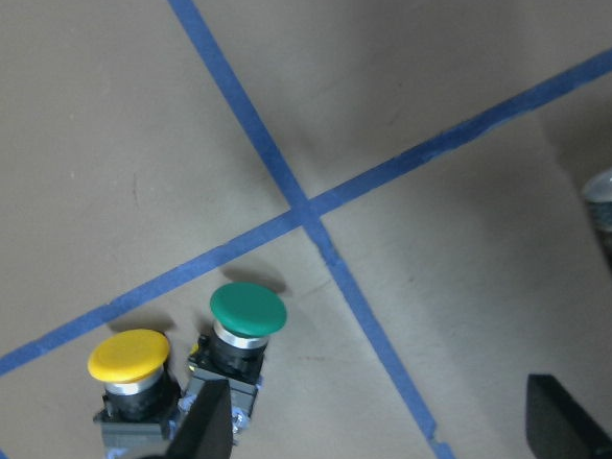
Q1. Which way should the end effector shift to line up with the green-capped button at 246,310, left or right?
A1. left

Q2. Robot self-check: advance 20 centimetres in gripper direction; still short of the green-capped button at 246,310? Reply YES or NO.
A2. NO

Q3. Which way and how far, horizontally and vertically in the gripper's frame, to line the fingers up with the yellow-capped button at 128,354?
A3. left 11.7 centimetres, down 2.2 centimetres

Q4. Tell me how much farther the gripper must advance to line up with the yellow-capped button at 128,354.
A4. about 8.1 centimetres

